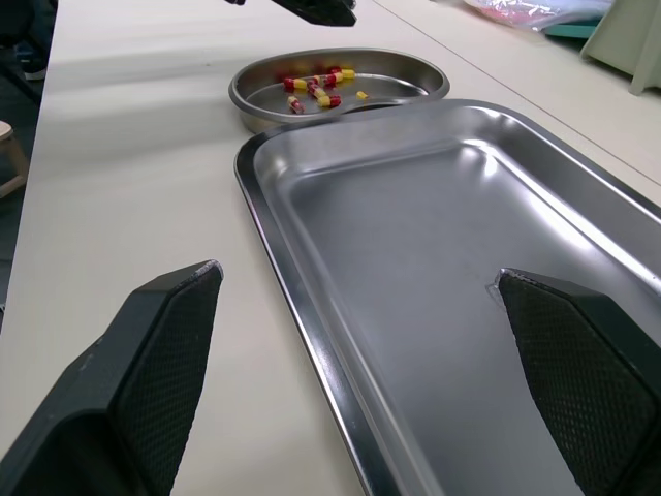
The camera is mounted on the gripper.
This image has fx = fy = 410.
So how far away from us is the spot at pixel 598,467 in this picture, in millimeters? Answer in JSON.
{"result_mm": 66}
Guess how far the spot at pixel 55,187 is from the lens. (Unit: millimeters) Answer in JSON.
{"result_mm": 250}
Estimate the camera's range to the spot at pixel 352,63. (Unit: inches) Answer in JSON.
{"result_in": 14.6}
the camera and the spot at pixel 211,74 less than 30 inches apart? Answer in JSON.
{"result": true}
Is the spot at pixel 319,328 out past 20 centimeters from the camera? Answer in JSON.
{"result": false}
